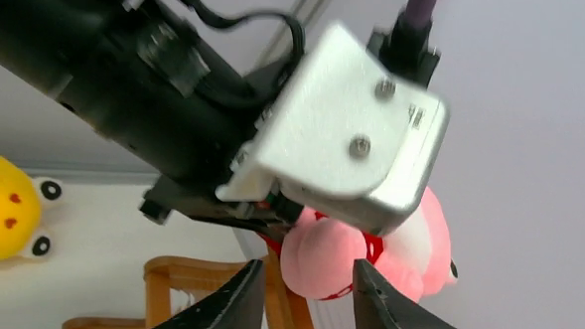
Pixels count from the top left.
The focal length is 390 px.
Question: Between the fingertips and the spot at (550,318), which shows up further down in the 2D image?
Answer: the spot at (550,318)

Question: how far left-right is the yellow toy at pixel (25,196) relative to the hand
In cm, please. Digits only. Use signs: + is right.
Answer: -30.7

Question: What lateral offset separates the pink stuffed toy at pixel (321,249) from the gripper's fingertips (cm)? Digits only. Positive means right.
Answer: +0.6

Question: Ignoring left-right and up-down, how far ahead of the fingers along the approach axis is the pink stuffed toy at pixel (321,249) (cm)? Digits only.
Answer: 4.1

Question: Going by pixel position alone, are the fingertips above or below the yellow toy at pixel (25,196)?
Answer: below

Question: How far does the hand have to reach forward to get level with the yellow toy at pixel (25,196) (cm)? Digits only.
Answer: 19.9

